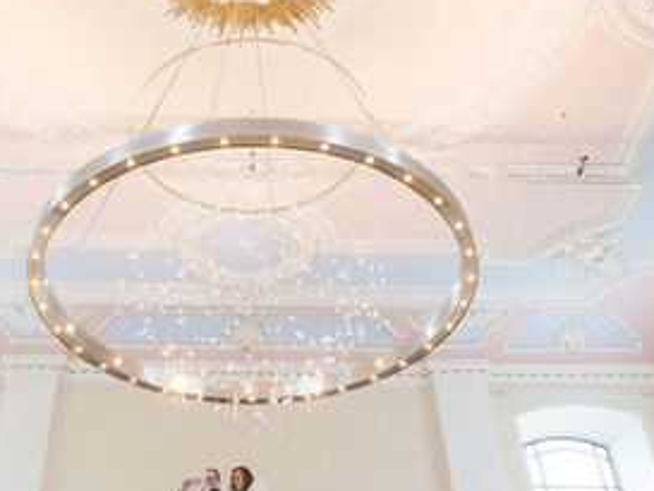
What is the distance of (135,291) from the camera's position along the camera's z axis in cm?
1301

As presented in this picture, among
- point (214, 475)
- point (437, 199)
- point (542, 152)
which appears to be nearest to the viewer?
point (437, 199)

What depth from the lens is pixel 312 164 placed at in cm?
1143

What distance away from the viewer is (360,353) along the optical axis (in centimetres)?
1388

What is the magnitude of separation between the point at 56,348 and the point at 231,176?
13.0 feet

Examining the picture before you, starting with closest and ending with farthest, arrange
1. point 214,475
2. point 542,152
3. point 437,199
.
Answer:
point 437,199
point 214,475
point 542,152

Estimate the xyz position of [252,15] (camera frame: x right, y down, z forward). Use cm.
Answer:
(-75, -231, 955)

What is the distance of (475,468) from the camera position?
12666 mm

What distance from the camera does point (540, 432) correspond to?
46.0 feet

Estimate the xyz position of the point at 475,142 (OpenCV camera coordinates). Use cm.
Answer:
(170, -119, 1119)

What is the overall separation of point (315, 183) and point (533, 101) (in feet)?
8.89

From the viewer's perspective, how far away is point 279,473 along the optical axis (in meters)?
12.8

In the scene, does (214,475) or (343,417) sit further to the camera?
(343,417)

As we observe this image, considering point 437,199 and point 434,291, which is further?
point 434,291

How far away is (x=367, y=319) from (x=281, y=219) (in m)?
2.36

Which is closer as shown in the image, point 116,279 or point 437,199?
point 437,199

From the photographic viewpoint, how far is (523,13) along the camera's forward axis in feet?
32.3

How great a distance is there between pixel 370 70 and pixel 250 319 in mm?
4578

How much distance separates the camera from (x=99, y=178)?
6.78 meters

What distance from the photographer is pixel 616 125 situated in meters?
11.1

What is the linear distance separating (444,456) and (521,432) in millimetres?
1441

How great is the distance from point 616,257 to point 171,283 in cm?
586

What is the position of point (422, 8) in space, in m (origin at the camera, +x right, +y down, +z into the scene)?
(0.95, -2.39, 9.73)
